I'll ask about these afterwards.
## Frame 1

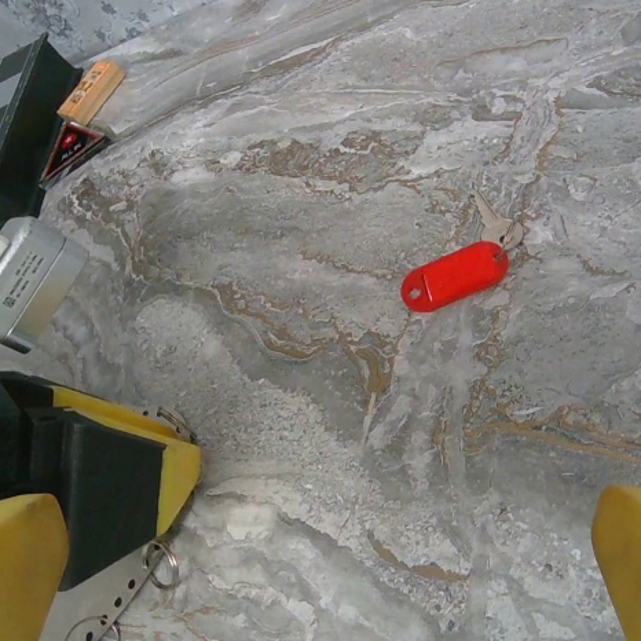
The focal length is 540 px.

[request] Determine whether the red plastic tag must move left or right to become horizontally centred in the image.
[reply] left
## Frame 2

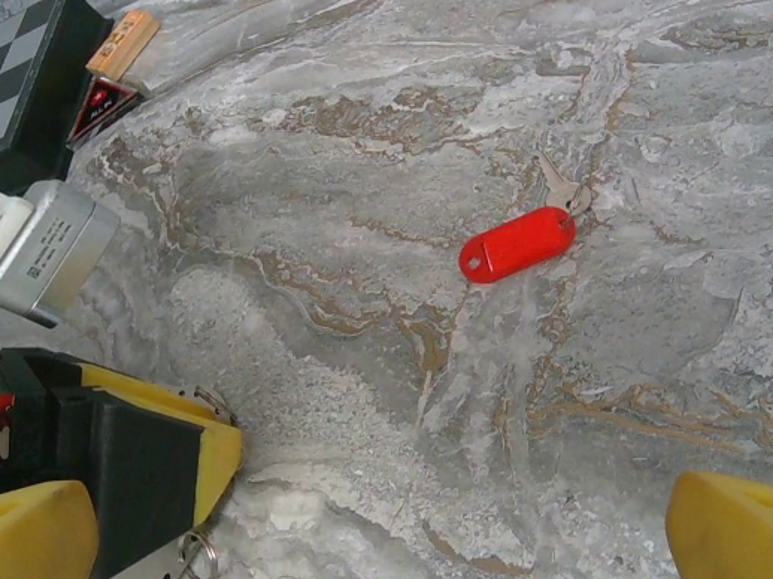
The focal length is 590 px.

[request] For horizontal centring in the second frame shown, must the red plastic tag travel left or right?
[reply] left
